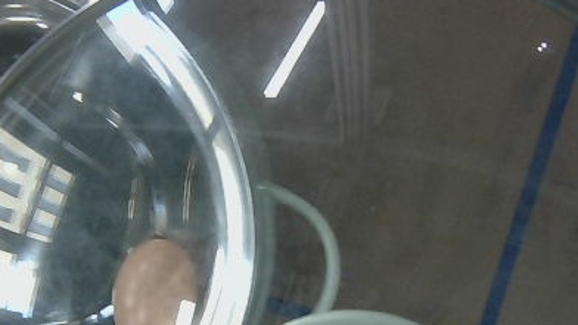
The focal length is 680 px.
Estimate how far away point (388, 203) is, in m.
0.376
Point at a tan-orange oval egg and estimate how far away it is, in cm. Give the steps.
Location: (155, 278)
Edge pixels: (119, 272), (177, 310)
Apparent size = √((177 − 119)² + (310 − 272)²) = 69 px
True size ≈ 2.9 cm
Distance from the camera = focal length × true size / apparent size = 680 × 2.9 / 69 = 28.6 cm
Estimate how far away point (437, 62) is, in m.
0.360
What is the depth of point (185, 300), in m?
0.296
